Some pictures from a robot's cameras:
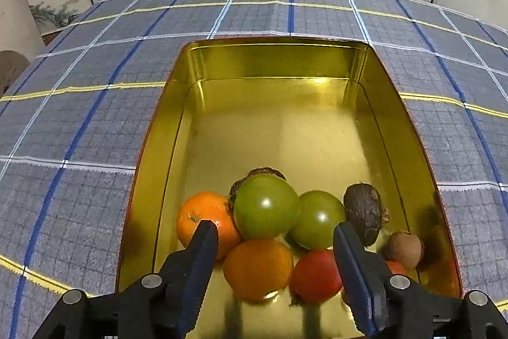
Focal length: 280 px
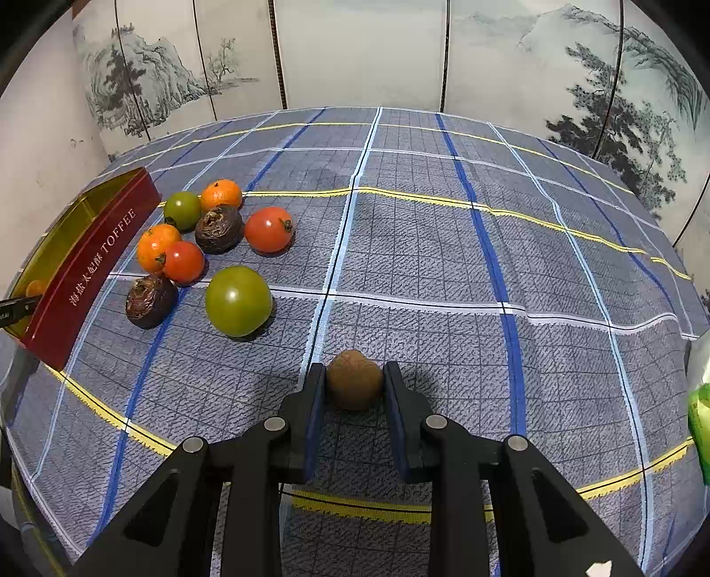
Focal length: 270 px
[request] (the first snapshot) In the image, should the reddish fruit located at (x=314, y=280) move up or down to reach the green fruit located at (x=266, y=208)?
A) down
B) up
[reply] B
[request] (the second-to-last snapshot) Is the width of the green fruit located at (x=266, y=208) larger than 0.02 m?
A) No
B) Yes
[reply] B
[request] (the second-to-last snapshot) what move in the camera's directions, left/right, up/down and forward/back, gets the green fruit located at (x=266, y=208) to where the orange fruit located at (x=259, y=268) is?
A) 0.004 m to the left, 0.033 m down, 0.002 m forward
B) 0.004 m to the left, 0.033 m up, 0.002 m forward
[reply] A
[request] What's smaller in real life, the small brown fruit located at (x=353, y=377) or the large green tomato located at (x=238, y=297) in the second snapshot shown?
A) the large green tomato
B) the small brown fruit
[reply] B
